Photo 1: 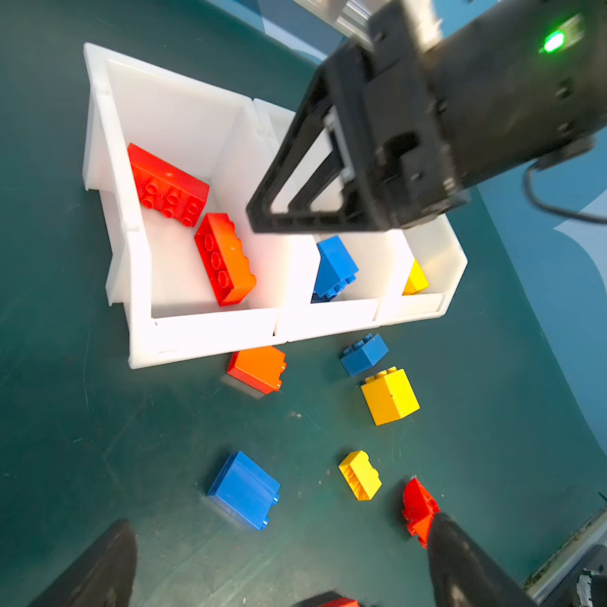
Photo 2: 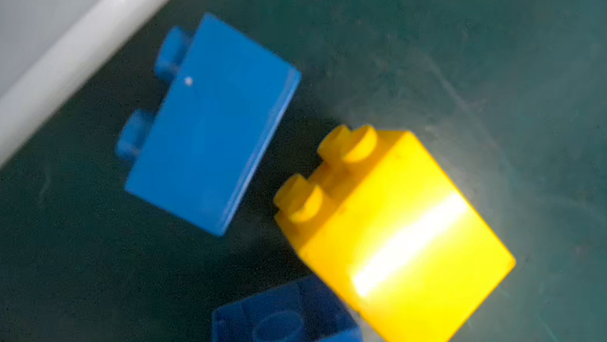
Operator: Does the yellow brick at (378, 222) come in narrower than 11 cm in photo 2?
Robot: Yep
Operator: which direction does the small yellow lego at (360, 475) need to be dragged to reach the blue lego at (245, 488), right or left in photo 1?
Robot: left
